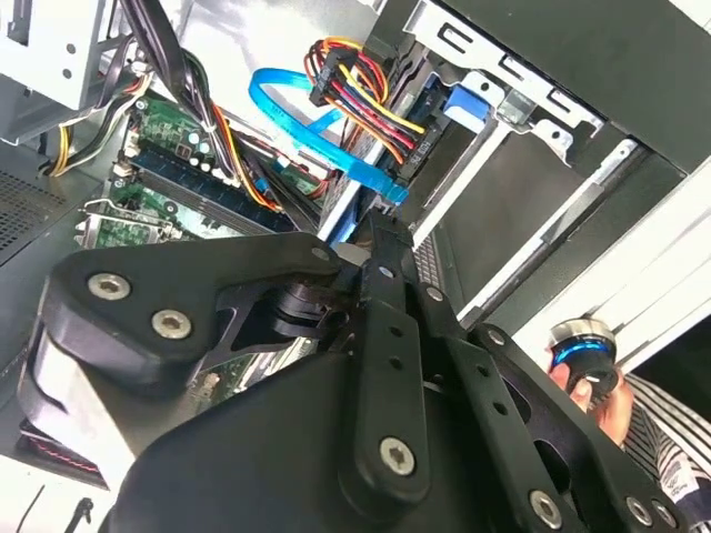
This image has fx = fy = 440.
Prompt: Work out which of point 50,229 and point 78,79 is closer to the camera. Tell me briefly.
Response: I'd say point 78,79.

Prompt: At what distance from the camera does point 674,132 appear, in centimetres? Tell me briefly.
Response: Roughly 15.7 centimetres.

Prompt: Distance from point 50,229 to point 152,311, in centimetres? Tell me briefly.
Response: approx 30.1 centimetres

Prompt: How far away does point 669,224 sit from the point where this was shot, in centimetres? Tell me briefly.
Response: It's about 37.0 centimetres away.

Prompt: Does point 490,452 lie farther from the camera than point 693,281?
Response: no

Prompt: Find the depth of point 152,311. Measure in centimetres. Tell me briefly.
Response: 7.1 centimetres or so.

Prompt: Distance from point 693,281 to point 490,452, in centimetres? Tell me briefly.
Response: I get 43.7 centimetres.

